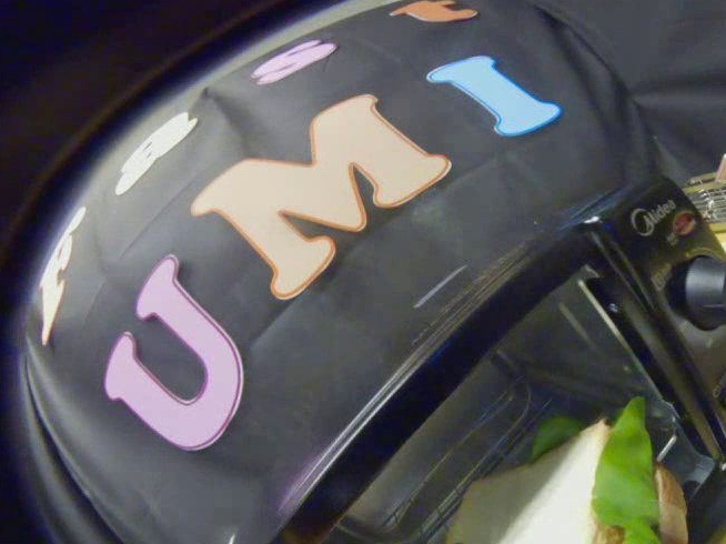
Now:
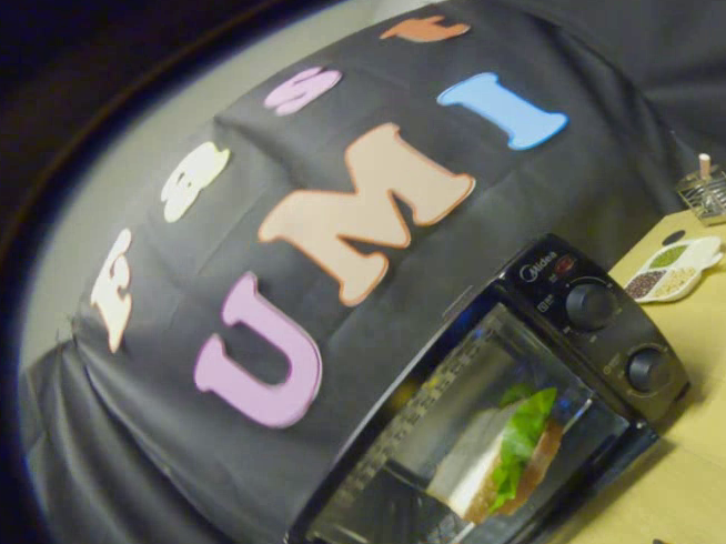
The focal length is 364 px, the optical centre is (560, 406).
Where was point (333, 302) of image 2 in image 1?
[263, 295]
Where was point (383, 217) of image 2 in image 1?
[338, 193]
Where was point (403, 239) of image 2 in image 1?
[358, 221]
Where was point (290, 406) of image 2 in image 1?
[205, 425]
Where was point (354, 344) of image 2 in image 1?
[284, 350]
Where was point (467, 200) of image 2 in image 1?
[439, 183]
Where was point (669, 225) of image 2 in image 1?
hidden
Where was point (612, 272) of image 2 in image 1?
hidden
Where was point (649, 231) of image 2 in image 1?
hidden
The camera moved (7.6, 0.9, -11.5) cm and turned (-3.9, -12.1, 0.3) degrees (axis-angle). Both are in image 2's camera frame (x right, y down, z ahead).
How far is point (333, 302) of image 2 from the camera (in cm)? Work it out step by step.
Same point in image 1: (263, 295)
Lens distortion: too large to triangulate
Depth: about 56.3 cm
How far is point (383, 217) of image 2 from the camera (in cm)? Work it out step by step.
Same point in image 1: (338, 193)
Lens distortion: too large to triangulate
Depth: about 53.5 cm
